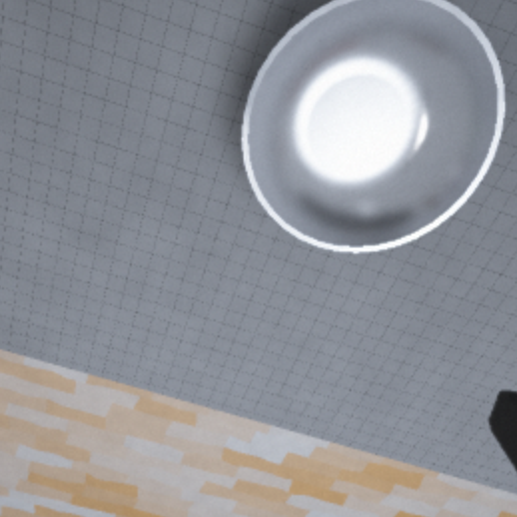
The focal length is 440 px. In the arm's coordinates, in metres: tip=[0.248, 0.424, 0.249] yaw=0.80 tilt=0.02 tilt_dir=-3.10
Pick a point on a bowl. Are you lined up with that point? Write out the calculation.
Bowl: at (374, 120)
Where the gripper would land: (244, 150)
Gap right in the image ≈ 0.075 m
Gap up in the image ≈ 0.018 m
Image right, in the arm's axes = (cos(yaw), sin(yaw)) = (cos(0.80), sin(0.80)) = (0.697, 0.717)
Image up, in the arm's axes = (-sin(yaw), cos(yaw)) = (-0.717, 0.697)
Move = gap right · image right + gap up · image up = 0.075 · (0.697, 0.717) + 0.018 · (-0.717, 0.697) = (0.039, 0.066) m
Goal = tip + move = (0.248, 0.424) + (0.039, 0.066) = (0.287, 0.490) m
Length of the move = √(0.039² + 0.066²) = 0.077 m
Lined up (within 0.02 m)? 0.077 ≥ 0.02, so no
